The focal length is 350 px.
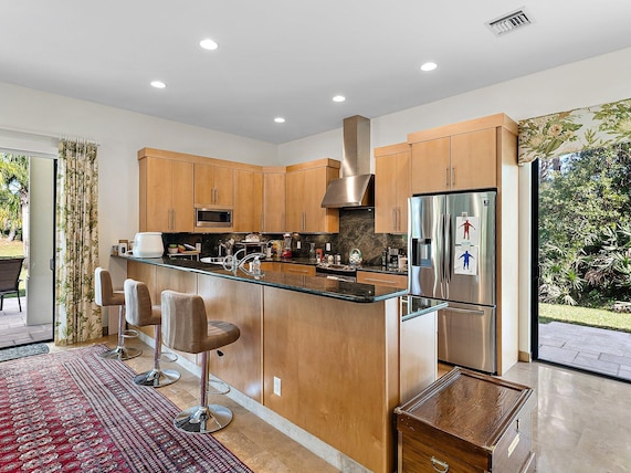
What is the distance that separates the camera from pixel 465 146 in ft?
11.7

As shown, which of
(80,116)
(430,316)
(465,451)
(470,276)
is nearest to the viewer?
(465,451)

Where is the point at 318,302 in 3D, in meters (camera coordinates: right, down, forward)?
(0.02, 0.41, 2.15)

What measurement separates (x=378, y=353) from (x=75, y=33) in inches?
137

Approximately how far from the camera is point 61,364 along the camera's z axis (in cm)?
356

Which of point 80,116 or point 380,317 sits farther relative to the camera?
point 80,116

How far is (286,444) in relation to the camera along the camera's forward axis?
2.27 m

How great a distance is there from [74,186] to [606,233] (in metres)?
5.93

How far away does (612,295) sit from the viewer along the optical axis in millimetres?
3503

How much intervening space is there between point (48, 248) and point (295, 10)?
4677 millimetres

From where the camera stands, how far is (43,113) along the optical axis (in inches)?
160

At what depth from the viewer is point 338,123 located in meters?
5.30

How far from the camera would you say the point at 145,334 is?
4.27 m

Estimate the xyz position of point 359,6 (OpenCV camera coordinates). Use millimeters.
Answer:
(325, -1701, 2562)

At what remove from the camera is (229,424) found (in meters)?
2.46

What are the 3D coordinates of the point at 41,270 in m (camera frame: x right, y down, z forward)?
(-3.92, 0.48, 4.84)

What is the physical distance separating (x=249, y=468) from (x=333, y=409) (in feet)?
1.97

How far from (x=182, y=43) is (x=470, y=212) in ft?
10.3

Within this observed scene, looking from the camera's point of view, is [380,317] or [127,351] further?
[127,351]

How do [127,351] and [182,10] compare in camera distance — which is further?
[127,351]

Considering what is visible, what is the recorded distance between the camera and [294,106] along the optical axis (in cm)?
462

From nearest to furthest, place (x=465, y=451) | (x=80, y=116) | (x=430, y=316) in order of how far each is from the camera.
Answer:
(x=465, y=451), (x=430, y=316), (x=80, y=116)

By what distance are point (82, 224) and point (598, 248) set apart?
582cm
